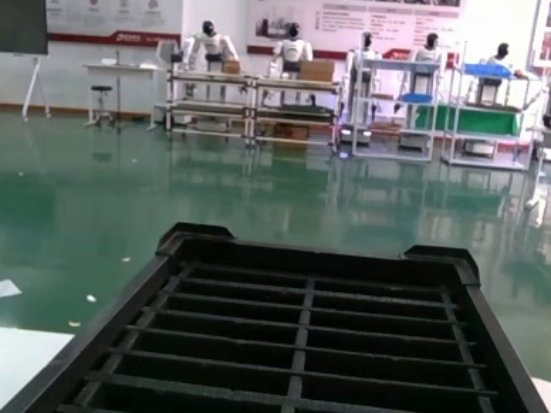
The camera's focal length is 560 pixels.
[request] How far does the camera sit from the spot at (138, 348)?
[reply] 44.4 centimetres.
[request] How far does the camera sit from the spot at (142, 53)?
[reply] 647.2 centimetres.
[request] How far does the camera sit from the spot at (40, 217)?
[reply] 347.8 centimetres.
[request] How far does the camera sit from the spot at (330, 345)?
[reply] 47.3 centimetres.
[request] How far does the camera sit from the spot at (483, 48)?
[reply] 600.0 centimetres.
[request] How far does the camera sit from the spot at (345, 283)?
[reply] 58.7 centimetres.
